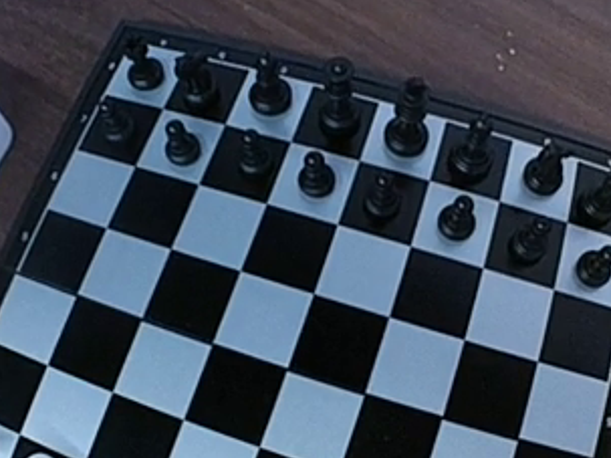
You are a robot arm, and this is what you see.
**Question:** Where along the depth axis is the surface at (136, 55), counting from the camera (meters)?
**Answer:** Around 0.296 meters.

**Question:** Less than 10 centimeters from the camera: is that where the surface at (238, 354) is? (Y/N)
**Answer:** N

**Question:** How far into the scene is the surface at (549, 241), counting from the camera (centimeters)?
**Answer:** Approximately 27.7 centimeters.

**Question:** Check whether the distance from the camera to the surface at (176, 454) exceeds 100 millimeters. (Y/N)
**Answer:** Y

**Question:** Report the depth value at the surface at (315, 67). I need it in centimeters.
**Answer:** 31.6 centimeters.

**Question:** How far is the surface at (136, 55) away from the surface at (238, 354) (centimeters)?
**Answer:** approx 14.0 centimeters

